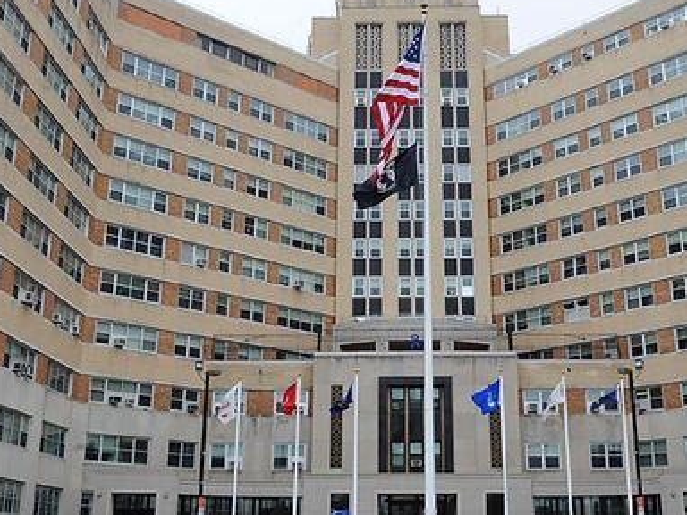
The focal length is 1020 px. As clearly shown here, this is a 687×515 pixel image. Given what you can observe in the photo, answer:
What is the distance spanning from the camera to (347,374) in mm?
58370

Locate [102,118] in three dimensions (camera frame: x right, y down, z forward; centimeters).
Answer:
(-1489, -861, 6323)

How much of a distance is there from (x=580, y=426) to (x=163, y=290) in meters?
26.3

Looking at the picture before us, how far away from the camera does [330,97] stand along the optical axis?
245 feet

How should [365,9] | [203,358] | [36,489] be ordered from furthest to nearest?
1. [365,9]
2. [203,358]
3. [36,489]

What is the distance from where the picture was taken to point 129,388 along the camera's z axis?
6043 centimetres

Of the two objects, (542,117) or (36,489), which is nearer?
(36,489)

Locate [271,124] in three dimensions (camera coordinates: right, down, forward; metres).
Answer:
(-5.05, -9.31, 70.79)

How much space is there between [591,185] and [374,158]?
52.0 feet

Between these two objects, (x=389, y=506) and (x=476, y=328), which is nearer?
(x=389, y=506)

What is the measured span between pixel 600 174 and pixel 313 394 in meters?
24.5

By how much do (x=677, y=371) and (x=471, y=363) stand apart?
12.8m

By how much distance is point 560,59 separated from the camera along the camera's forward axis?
72170 mm

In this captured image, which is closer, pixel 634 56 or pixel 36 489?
pixel 36 489

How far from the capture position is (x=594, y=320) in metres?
64.8

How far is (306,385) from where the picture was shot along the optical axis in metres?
60.8

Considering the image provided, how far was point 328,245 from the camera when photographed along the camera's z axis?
71442mm

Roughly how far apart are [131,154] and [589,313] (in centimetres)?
3086

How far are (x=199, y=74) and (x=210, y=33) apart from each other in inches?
139

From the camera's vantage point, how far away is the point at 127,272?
2445 inches

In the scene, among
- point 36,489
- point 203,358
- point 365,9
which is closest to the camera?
point 36,489

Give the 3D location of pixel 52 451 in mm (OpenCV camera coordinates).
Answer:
(-15401, 10249, 55457)

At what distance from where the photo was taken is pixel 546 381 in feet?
197
